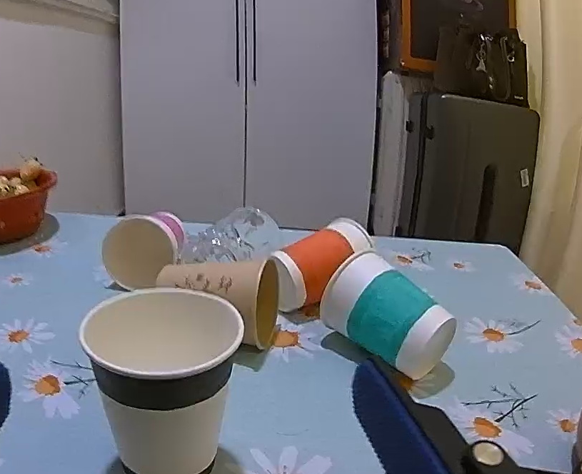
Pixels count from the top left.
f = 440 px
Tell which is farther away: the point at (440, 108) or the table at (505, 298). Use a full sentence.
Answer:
Of the point at (440, 108) and the table at (505, 298), the one sitting further away is the point at (440, 108).
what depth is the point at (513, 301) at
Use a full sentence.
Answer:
The point at (513, 301) sits 44.7 cm from the camera.
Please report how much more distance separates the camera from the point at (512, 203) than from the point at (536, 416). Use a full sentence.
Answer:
From the camera, the point at (512, 203) is more distant than the point at (536, 416) by 93.2 cm.
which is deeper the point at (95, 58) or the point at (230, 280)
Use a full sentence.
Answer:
In terms of distance to the camera, between the point at (95, 58) and the point at (230, 280) the larger belongs to the point at (95, 58).
